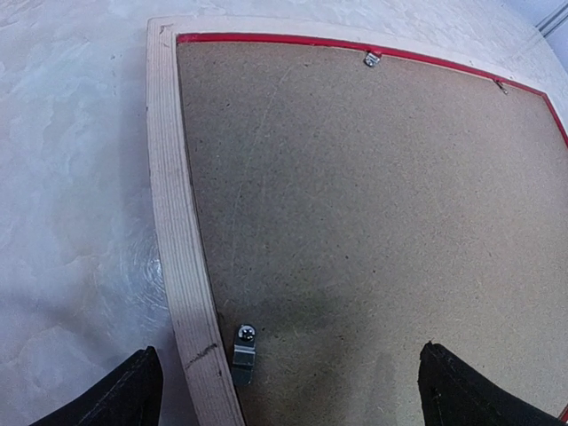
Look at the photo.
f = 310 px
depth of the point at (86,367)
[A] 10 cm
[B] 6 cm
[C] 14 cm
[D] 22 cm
[A]
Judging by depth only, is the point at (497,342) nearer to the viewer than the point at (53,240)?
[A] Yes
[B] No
[B]
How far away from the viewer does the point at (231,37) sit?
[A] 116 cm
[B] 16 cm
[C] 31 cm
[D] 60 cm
[B]
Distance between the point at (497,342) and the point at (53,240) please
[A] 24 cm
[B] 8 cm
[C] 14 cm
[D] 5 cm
[A]
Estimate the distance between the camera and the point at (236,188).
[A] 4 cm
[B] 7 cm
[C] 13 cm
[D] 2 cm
[C]
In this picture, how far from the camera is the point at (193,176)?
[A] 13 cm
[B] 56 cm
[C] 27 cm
[A]
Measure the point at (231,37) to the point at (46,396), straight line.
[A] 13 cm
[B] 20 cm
[B]
